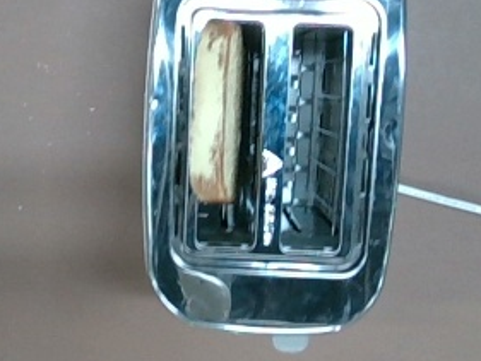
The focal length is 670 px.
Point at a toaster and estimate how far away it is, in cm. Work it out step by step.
Location: (278, 21)
Edges: (144, 121), (400, 137)
Apparent size = √((400 − 144)² + (137 − 121)²) = 256 px
Actual size ≈ 15.4 cm
Depth = focal length × actual size ÷ apparent size = 670 × 15.4 ÷ 256 = 40.3 cm
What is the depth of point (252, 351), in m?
0.602
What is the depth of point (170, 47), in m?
0.396
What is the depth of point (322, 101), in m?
0.422
